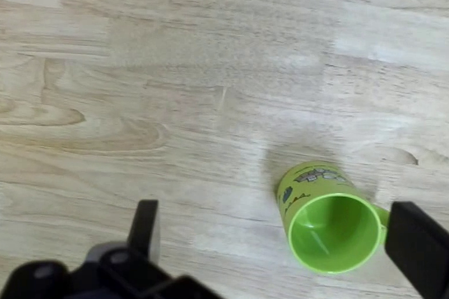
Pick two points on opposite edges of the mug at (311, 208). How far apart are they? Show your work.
True size ≈ 12.1 cm
Opposite edges: (279, 180), (368, 258)
Size in the image = √((368 - 279)² + (258 - 180)²) = 118 px
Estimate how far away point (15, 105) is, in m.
0.475
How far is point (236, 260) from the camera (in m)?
0.522
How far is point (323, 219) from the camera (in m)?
0.492
